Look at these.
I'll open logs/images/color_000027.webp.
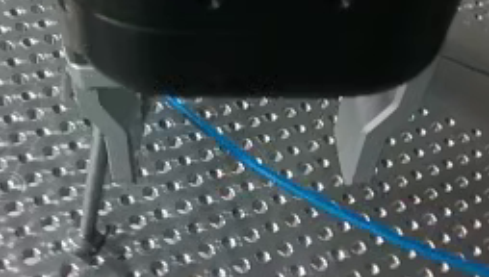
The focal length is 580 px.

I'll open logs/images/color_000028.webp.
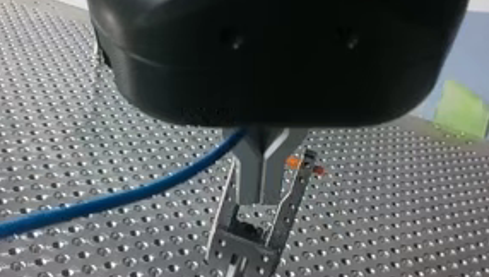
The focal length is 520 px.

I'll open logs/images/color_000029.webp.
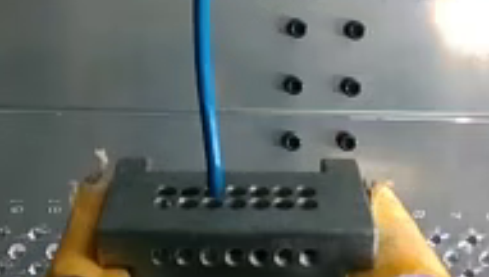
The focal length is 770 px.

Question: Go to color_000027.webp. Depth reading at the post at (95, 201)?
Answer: 262 mm

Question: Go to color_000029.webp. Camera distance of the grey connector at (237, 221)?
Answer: 114 mm

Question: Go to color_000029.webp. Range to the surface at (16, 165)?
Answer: 410 mm

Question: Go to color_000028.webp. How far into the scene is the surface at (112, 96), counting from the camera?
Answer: 580 mm

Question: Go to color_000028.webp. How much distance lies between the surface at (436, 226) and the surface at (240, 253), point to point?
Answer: 344 mm

